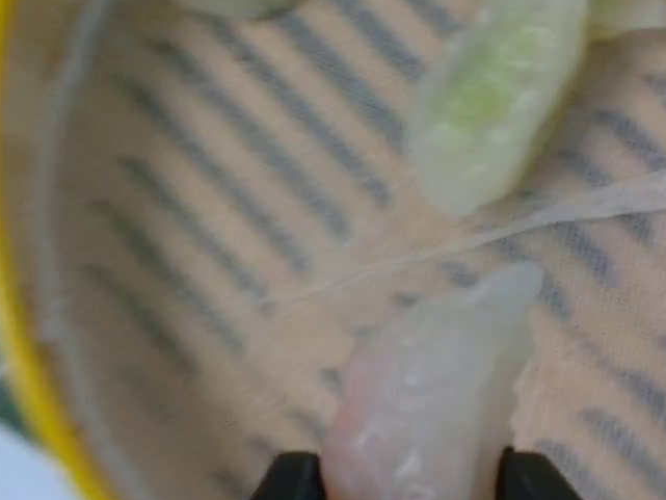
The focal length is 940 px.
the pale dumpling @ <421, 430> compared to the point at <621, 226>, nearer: The pale dumpling @ <421, 430>
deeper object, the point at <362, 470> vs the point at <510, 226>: The point at <510, 226>
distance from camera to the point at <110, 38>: 0.213 m
